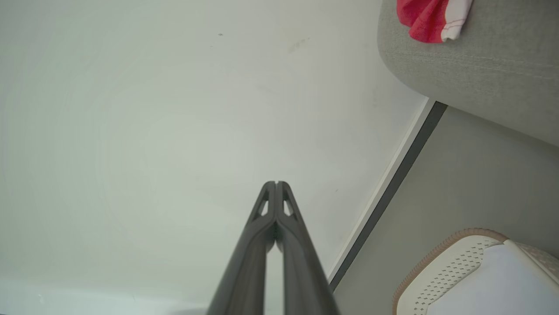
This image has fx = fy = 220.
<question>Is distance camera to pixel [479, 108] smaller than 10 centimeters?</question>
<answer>No.</answer>
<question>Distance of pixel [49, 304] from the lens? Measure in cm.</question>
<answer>Roughly 84.0 centimeters from the viewpoint.</answer>
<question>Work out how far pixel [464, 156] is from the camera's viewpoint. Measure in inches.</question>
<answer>20.0 inches from the camera.</answer>
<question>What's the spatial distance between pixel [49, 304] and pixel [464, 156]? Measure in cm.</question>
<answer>167.5 centimeters</answer>
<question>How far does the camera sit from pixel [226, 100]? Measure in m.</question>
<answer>That's 0.529 meters.</answer>
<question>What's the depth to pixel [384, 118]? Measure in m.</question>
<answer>0.578 meters from the camera.</answer>
